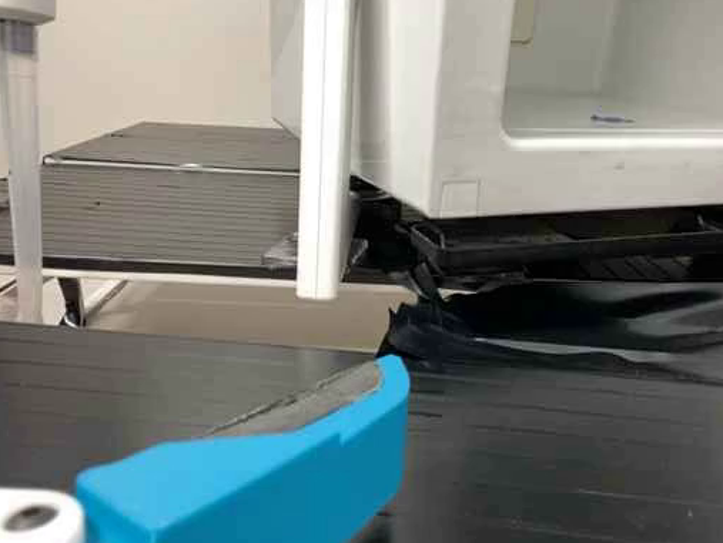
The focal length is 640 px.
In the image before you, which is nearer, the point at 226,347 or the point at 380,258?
the point at 226,347

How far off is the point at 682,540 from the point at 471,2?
0.677 ft

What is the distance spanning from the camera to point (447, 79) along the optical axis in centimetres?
26.7

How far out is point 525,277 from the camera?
349 millimetres

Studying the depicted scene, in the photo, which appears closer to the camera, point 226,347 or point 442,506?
point 442,506

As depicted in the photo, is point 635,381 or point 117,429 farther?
point 635,381

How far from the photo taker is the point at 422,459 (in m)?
0.206

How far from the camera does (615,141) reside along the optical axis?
1.023ft

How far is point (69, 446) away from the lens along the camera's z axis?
0.208m

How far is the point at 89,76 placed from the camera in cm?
108.2

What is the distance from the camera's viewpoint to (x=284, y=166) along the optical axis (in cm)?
62.4

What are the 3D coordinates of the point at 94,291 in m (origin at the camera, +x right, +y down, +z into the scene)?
(-0.147, 0.011, 0.367)

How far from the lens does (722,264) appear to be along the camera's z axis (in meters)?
0.365

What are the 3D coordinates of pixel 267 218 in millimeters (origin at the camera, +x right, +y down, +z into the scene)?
(-66, -37, 459)

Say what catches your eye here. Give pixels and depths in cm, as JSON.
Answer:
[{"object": "black table", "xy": [554, 495], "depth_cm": 19.1}]

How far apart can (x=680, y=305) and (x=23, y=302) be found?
13.28 inches

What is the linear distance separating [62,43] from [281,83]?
700 mm

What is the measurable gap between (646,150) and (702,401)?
134mm
